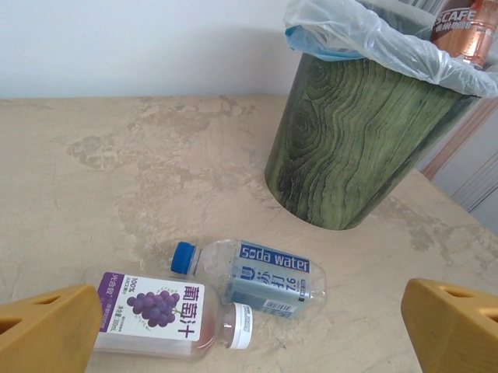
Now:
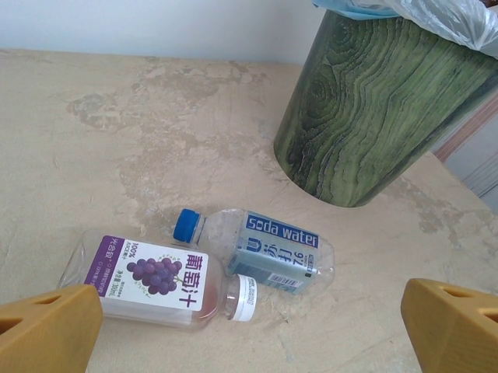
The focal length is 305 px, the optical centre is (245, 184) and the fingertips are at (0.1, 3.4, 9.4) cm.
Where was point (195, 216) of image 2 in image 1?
[191, 248]
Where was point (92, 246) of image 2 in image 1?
[94, 283]
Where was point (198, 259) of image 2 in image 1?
[194, 290]
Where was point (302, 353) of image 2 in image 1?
out of view
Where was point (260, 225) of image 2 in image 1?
[253, 254]
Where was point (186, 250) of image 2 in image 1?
[183, 282]
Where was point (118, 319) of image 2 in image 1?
[120, 353]
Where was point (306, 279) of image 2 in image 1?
[299, 304]
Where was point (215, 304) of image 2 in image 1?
[213, 333]
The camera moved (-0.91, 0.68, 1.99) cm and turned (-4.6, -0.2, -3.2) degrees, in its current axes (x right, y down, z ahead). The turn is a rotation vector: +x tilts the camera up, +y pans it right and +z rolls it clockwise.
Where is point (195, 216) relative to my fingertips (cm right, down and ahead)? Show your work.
Same point in image 1: (191, 248)
Lens distortion: small
With the camera's turn undone = (191, 248) rotated by (4.6, 0.2, 3.2) degrees = (190, 220)
Disparity in x = 190 − 195 = -5 px, too small to triangulate
Depth ≈ 30.1 cm
Right of the camera = (x − centre x) × depth / focal length = (195 − 245) × 30.1 / 305 = -4.9 cm
Down from the camera = (y − centre y) × depth / focal length = (216 − 184) × 30.1 / 305 = 3.2 cm
From the fingertips = (right, down, depth) − fingertips = (-4.9, 3.2, 30.1) − (0.1, 3.4, 9.4) = (-5.0, -0.2, 20.7) cm
If I closed now, would that point be between the fingertips? no
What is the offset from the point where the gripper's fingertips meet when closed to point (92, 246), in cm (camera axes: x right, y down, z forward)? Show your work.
Same point in image 1: (94, 283)
Lens distortion: small
With the camera's turn undone = (94, 283) rotated by (4.6, 0.2, 3.2) degrees = (94, 248)
Disparity in x = 94 − 92 = 2 px, too small to triangulate
Depth ≈ 24.8 cm
Right of the camera ≈ -12.6 cm
Down from the camera ≈ 5.1 cm
From the fingertips = (right, down, depth) − fingertips = (-12.6, 5.1, 24.8) − (0.1, 3.4, 9.4) = (-12.7, 1.7, 15.4) cm
If I closed now, would that point be between the fingertips? no
